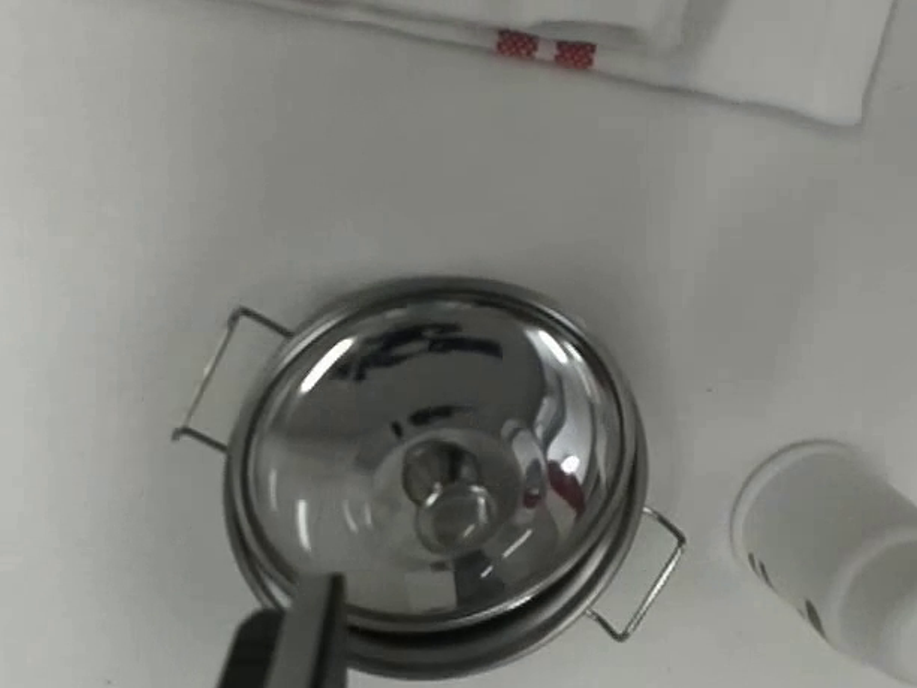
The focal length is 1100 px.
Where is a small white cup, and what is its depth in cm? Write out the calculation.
Location: (859, 560)
Endpoints: (806, 618), (908, 503)
Size in the image = √((908 − 806)² + (618 − 503)²) = 154 px
True size ≈ 3.8 cm
Depth = focal length × true size / size in the image = 1100 × 3.8 / 154 = 27.1 cm
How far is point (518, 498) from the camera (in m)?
0.260
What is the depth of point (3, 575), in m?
0.278
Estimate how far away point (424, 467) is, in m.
0.256
